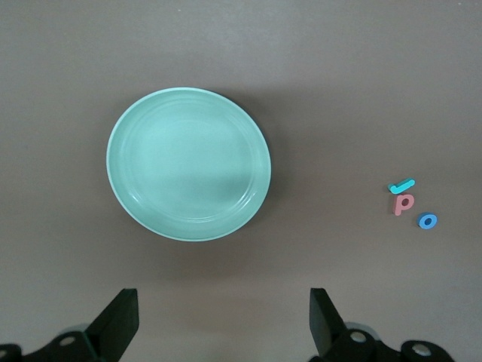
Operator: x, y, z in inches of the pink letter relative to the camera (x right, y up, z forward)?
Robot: (8.8, -1.0, 15.9)
